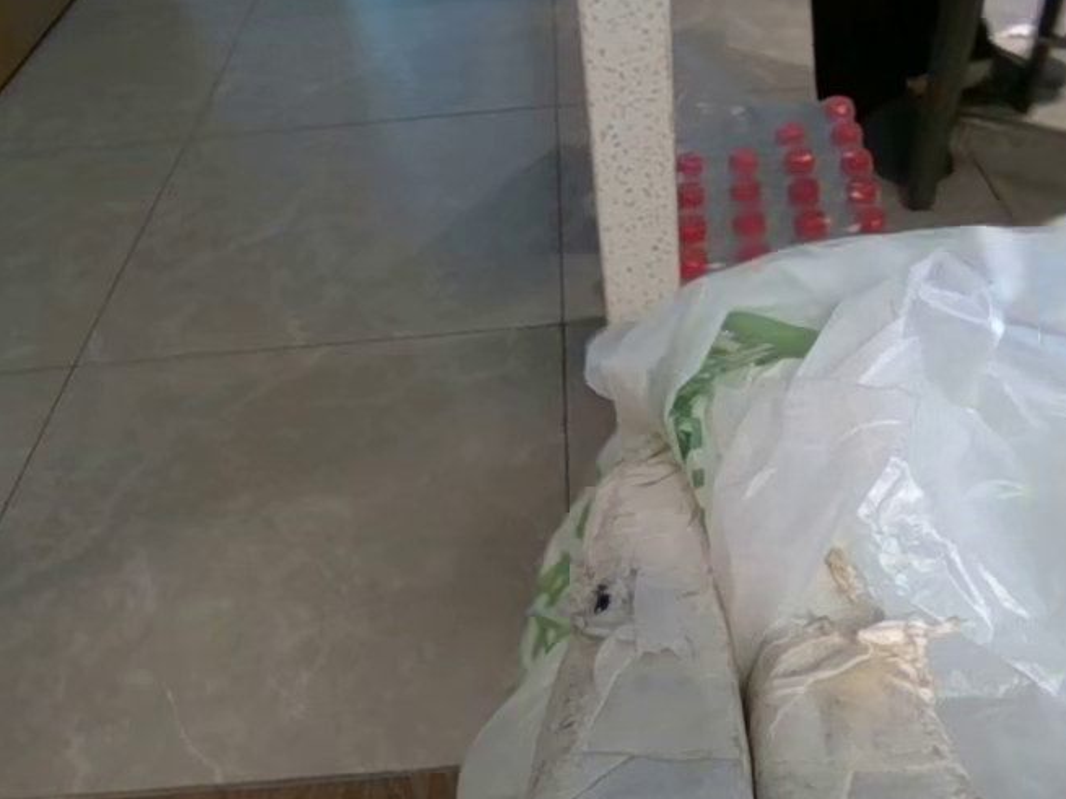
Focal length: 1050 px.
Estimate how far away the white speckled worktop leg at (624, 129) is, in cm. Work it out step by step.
Real size ≈ 3.9 cm
Edges: (591, 130), (672, 128)
Size in the image = sqrt((672 - 591)^2 + (130 - 128)^2) = 81 px
Distance from the camera = focal length * real size / size in the image = 1050 * 3.9 / 81 = 50.6 cm
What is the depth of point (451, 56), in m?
1.889
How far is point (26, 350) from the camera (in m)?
1.320
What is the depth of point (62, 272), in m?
1.446
